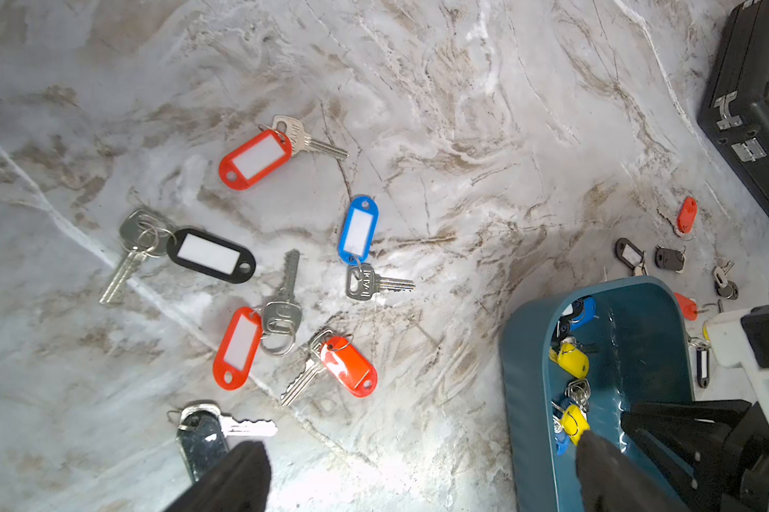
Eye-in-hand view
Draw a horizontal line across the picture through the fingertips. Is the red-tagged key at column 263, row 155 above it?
yes
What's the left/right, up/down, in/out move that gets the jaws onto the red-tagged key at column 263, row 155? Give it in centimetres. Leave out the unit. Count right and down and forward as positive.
[-10.4, -4.0, +17.0]
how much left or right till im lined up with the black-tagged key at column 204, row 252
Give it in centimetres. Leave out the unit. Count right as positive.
-13.1
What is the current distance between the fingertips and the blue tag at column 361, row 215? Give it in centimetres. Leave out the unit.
18.3
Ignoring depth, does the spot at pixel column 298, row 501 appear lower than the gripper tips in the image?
yes
